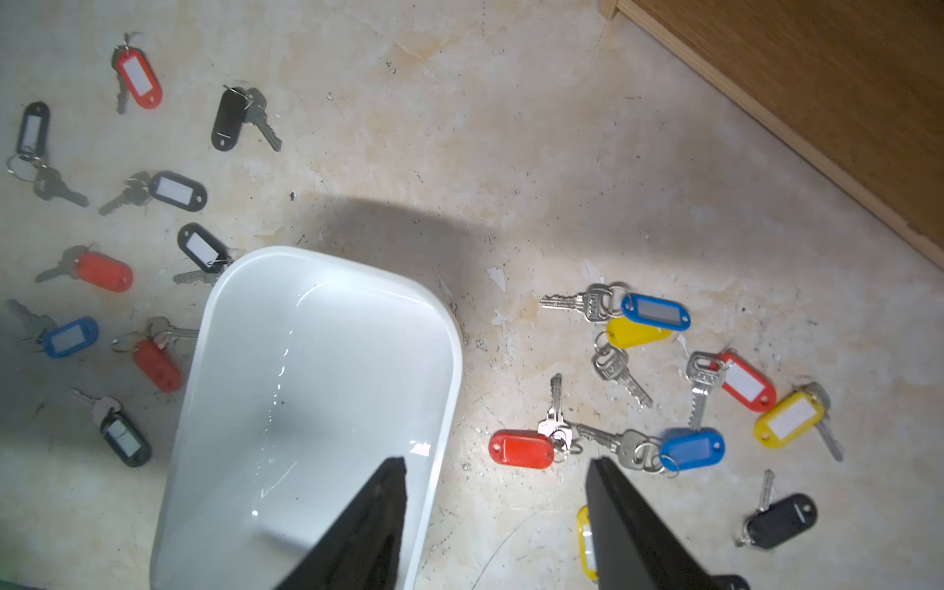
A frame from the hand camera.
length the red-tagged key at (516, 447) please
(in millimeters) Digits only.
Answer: 49
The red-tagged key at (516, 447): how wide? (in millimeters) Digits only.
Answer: 25
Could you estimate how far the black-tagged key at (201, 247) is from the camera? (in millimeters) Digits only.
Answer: 274
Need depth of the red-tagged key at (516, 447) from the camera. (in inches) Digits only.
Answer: 9.8
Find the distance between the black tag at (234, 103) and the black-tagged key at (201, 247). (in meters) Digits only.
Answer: 0.114
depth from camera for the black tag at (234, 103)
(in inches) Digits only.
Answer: 10.7
